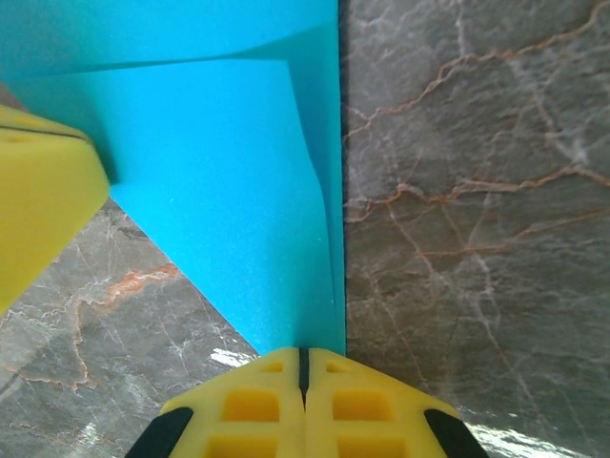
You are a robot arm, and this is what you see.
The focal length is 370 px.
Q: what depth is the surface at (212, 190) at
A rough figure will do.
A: roughly 8 cm
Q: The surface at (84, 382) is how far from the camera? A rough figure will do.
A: roughly 15 cm
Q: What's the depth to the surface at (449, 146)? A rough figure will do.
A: roughly 6 cm
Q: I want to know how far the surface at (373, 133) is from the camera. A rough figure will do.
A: roughly 7 cm
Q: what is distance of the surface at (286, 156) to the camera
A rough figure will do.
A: roughly 7 cm
